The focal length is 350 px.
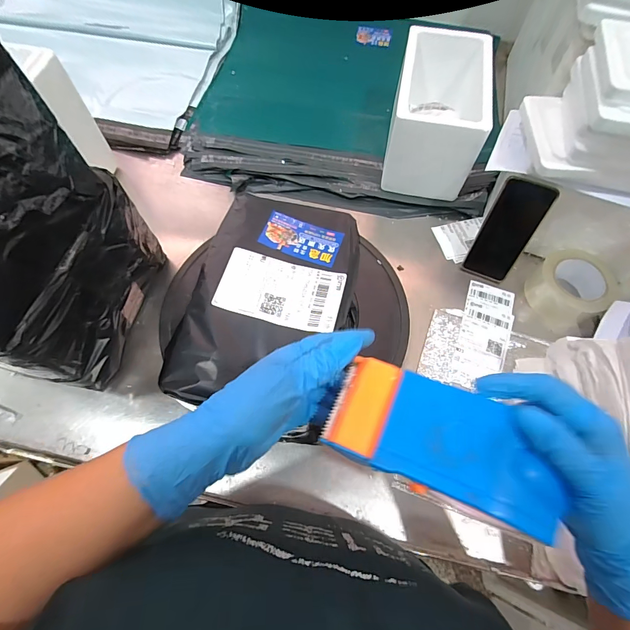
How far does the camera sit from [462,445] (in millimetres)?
228

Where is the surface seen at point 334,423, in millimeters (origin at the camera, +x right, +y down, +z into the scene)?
(14, 79, 257)

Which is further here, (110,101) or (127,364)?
(110,101)

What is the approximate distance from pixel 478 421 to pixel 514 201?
0.438 m

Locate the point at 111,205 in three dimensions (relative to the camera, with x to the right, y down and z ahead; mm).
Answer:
(-266, -144, 464)

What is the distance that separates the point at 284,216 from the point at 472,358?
0.362 metres

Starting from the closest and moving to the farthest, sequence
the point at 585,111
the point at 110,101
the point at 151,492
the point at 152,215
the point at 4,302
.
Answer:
the point at 151,492 < the point at 4,302 < the point at 585,111 < the point at 152,215 < the point at 110,101

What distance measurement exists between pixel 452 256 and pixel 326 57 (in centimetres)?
60.8

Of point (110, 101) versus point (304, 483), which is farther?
point (110, 101)

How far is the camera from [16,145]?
0.333 metres

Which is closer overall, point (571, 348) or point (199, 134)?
point (571, 348)

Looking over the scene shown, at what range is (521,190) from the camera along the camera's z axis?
1.726 feet

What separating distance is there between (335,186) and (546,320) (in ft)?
1.452

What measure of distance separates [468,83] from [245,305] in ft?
2.125

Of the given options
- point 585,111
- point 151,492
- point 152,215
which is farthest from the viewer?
point 152,215

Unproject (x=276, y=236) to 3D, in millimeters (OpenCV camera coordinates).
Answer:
(-44, -91, 410)

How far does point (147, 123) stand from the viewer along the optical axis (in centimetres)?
75.0

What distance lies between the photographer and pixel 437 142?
580 mm

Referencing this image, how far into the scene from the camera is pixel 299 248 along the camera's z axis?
40.8 cm

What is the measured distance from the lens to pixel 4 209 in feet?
1.099

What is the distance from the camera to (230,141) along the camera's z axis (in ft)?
2.360

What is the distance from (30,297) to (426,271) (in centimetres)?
56.7

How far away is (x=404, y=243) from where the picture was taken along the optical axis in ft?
2.156
